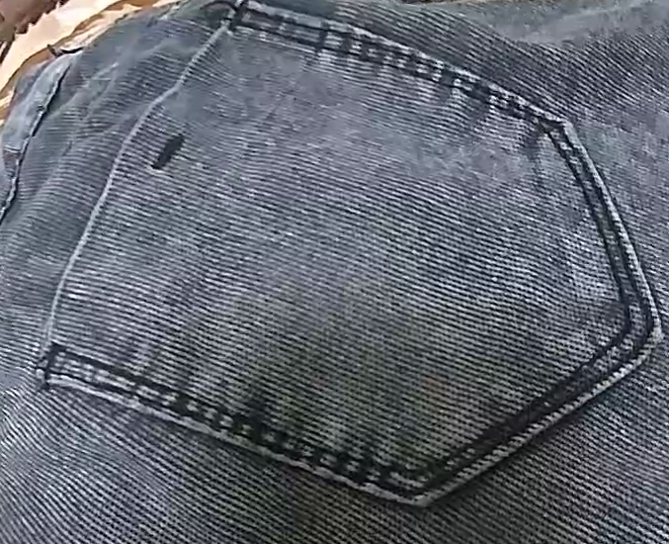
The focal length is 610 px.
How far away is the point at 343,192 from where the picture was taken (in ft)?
0.46

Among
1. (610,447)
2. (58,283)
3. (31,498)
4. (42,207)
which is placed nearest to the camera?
(610,447)

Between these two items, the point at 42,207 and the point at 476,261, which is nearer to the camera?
the point at 476,261

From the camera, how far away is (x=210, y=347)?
130 mm

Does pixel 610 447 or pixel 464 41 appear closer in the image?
pixel 610 447

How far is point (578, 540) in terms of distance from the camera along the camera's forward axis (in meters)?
0.10

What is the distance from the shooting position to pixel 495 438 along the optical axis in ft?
0.36

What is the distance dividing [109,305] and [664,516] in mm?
129

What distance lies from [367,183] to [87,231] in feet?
0.24

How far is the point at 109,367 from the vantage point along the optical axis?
0.13 meters

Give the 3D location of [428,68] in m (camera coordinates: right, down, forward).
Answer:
(0.025, -0.055, 0.156)

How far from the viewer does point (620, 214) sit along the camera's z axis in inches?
5.09

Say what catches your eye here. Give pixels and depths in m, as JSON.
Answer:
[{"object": "five-sided back pocket", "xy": [341, 266], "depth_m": 0.133}]

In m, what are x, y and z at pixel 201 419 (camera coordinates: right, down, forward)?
(-0.028, 0.031, 0.123)

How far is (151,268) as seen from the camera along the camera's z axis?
0.14 metres

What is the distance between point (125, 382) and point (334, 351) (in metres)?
0.05

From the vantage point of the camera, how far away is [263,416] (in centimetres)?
12.1

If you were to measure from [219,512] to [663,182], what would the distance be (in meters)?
0.13
